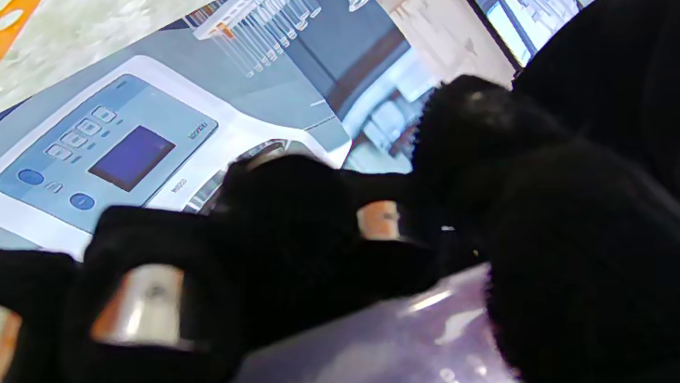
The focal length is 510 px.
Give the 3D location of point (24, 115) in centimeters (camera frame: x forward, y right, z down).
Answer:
(61.6, -42.1, -10.4)

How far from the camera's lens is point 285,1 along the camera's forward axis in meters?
1.177

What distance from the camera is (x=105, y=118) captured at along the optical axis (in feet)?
2.325

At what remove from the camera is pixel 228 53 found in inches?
39.15

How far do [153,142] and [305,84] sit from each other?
463mm

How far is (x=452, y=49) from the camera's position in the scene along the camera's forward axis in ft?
8.600

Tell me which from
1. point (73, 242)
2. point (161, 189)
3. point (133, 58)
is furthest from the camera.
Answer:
point (133, 58)

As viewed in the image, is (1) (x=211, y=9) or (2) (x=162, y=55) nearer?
(2) (x=162, y=55)

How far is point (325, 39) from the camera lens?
1.222 m

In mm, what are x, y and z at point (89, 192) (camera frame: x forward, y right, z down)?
(640, -339, 1)

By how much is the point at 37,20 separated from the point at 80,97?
0.380 metres

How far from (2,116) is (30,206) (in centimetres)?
13.0

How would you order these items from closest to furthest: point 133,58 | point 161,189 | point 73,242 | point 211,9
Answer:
1. point 73,242
2. point 161,189
3. point 133,58
4. point 211,9

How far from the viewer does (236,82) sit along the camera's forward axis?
96.9cm

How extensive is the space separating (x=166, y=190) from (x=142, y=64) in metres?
0.236

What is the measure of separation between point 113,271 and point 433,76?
1365 mm

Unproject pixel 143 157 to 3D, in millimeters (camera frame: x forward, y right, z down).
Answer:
(728, -296, -51)

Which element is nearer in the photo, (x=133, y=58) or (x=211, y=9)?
(x=133, y=58)

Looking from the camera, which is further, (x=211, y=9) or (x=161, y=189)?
(x=211, y=9)

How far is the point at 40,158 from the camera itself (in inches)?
23.95

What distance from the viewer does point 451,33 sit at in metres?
2.662

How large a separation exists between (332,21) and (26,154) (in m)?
0.821

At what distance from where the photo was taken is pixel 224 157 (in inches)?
33.40
